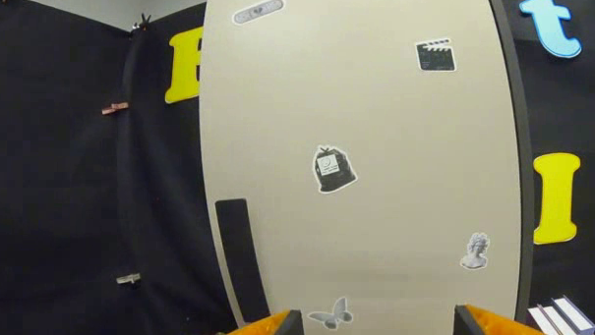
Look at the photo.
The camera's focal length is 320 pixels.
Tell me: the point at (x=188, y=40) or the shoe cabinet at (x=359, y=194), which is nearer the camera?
The shoe cabinet at (x=359, y=194).

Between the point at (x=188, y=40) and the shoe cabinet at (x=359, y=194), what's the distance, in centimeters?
102.8 centimeters.

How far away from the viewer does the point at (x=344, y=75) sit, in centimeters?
32.6 centimeters.

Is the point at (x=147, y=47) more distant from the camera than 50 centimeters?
Yep.

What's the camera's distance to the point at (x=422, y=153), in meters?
0.319 meters.

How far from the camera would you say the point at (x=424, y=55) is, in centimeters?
32.0 centimeters.

